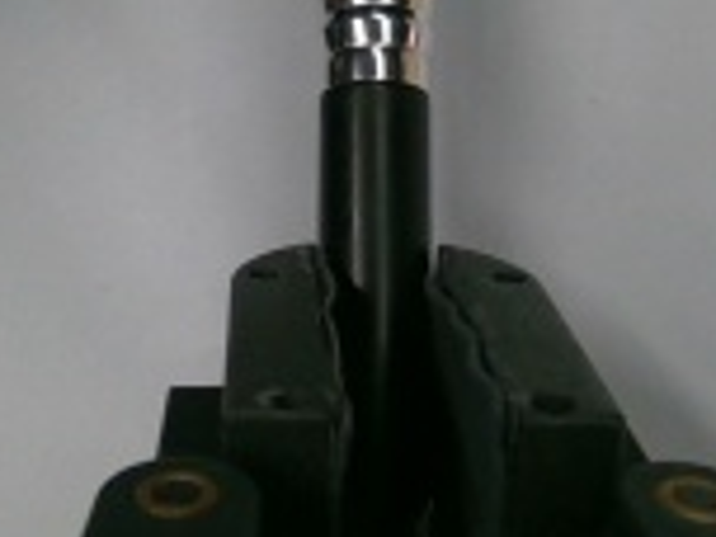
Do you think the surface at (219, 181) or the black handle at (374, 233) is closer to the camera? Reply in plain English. In this photo, of the surface at (219, 181) and the black handle at (374, 233), the one closer to the camera is the black handle at (374, 233).
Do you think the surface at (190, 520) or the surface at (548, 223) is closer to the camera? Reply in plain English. In this photo, of the surface at (190, 520) and the surface at (548, 223), the one closer to the camera is the surface at (190, 520).
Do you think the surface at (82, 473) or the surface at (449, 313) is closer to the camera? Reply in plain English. In this photo, of the surface at (82, 473) and the surface at (449, 313), the one closer to the camera is the surface at (449, 313).
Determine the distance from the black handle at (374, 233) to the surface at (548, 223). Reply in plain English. Between the black handle at (374, 233) and the surface at (548, 223), the distance is 4.5 centimeters.
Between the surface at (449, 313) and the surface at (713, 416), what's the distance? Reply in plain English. Measured point to point, the surface at (449, 313) and the surface at (713, 416) are 5.0 centimeters apart.
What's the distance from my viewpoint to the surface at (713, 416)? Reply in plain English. The scene depth at the surface at (713, 416) is 12.2 centimeters.
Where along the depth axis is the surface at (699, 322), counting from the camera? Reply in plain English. Measured from the camera, the surface at (699, 322) is 12.5 centimeters away.
